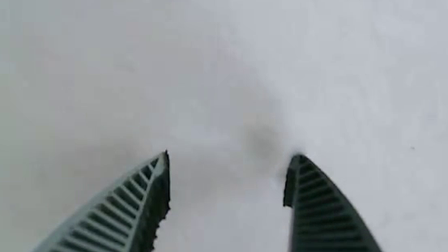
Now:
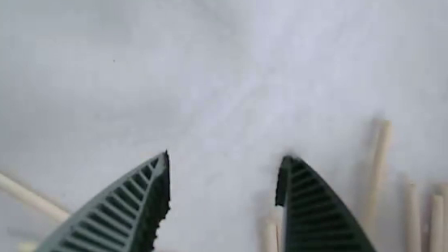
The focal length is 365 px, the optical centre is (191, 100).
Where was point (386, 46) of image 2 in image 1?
out of view
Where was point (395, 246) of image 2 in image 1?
out of view
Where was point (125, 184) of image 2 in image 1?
on the gripper
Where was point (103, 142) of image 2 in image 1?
[388, 227]
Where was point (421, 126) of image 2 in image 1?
out of view
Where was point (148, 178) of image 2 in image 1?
on the gripper
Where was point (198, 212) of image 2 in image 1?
out of view
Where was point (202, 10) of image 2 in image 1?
out of view
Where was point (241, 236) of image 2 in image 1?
out of view
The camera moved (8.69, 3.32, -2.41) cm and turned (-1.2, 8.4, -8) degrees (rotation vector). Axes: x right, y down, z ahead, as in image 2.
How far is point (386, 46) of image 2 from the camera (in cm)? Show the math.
Match in image 1: out of view, so can't triangulate
Depth ≈ 16.3 cm
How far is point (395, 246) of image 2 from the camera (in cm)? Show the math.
Match in image 1: out of view, so can't triangulate
Depth ≈ 18.8 cm
